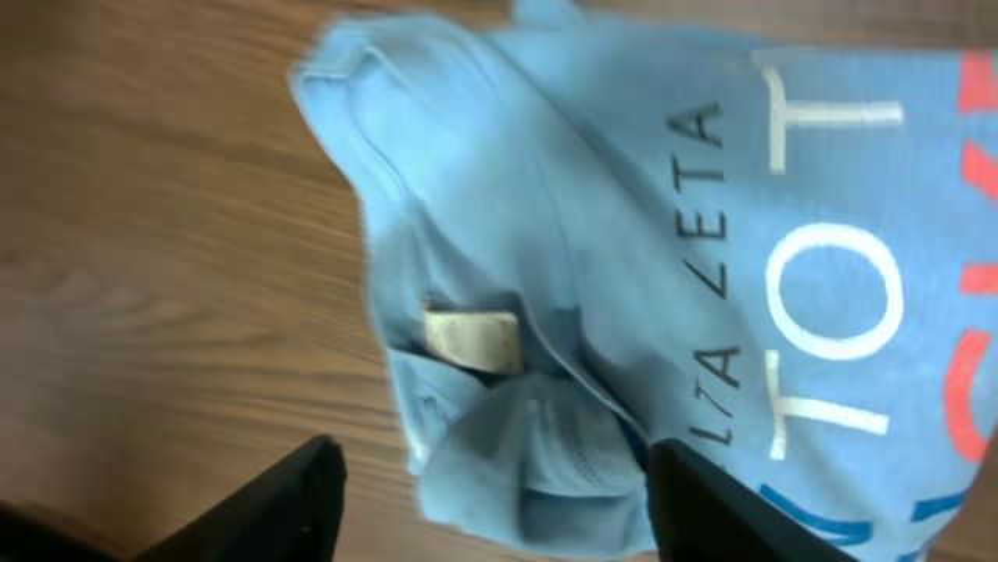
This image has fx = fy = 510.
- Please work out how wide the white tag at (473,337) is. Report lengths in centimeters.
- 2.2 cm
